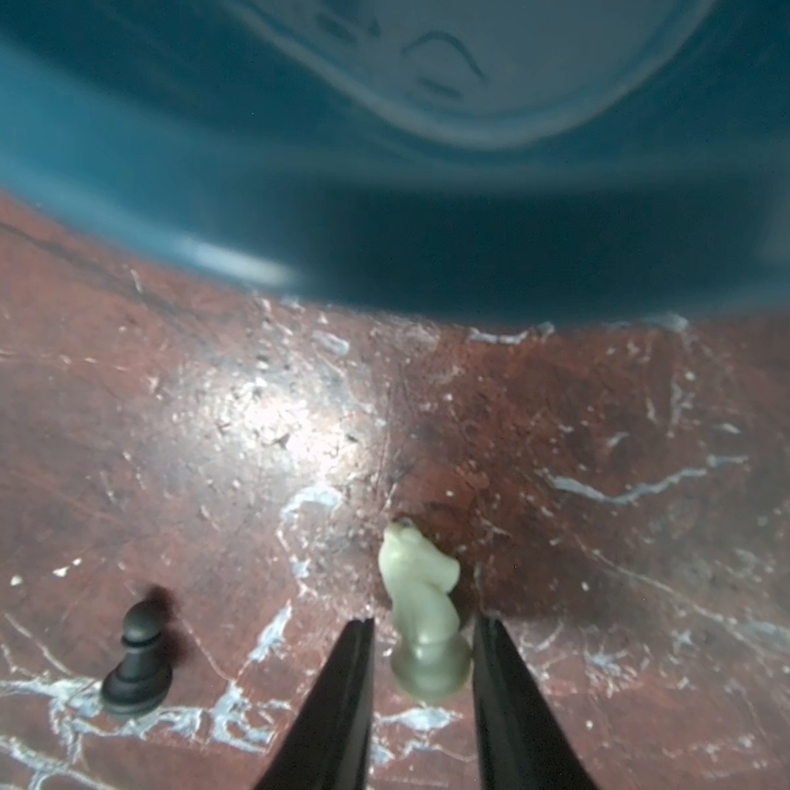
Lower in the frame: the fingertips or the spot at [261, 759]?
In the frame, the spot at [261, 759] appears lower than the fingertips.
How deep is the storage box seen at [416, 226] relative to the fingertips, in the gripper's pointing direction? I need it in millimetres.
Looks like 22 mm.
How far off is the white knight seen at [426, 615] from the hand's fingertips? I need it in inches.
Estimated at 0.2 in.
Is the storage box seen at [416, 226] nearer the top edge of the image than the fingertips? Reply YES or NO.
YES.
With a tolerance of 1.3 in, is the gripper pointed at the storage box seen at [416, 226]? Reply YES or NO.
NO.
